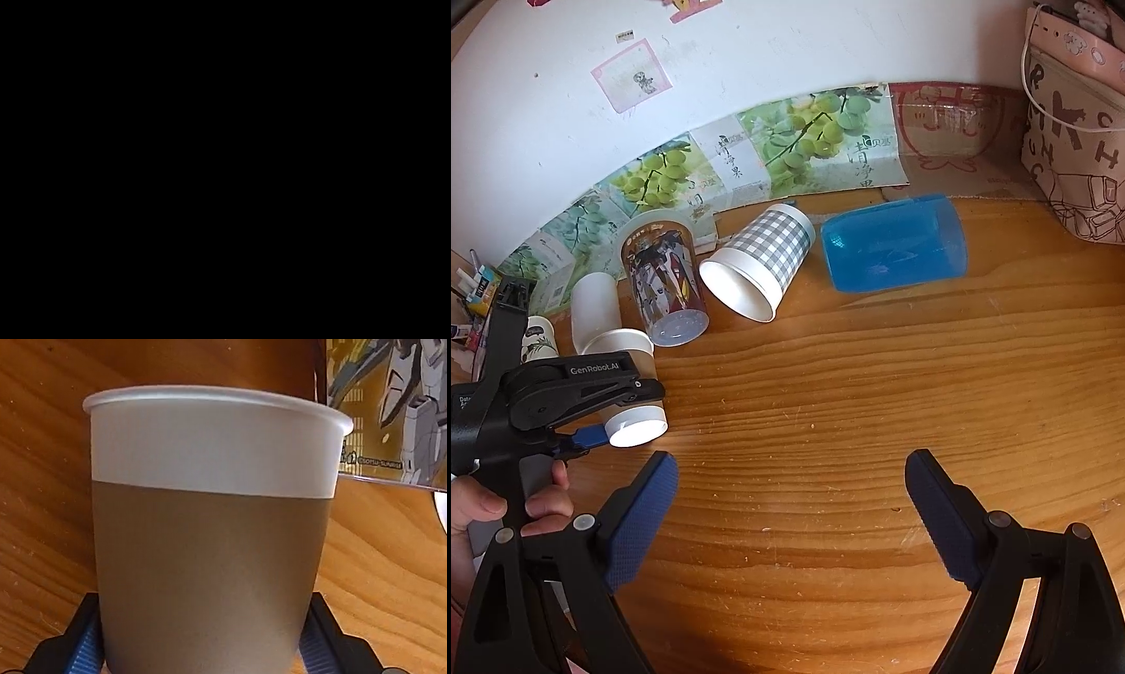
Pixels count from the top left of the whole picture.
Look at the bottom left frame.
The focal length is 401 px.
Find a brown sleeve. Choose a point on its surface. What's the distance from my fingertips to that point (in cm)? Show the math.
Where the fingertips would meet: pixel (199, 603), depth ~ 13.1 cm
Brown sleeve: pixel (206, 566), depth ~ 8.0 cm
Forward = object depth - fingertip depth = 8.0 - 13.1 = -5.1 cm
Right of the fingertips ~ 0.1 cm
Down from the fingertips ~ -2.1 cm
Total distance = sqrt(forward**2 + right**2 + down**2) = sqrt((-5.1)**2 + 0.1**2 + (-2.1)**2) = 5.5 cm
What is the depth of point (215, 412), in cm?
7.3
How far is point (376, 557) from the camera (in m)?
0.159
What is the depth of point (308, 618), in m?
0.100
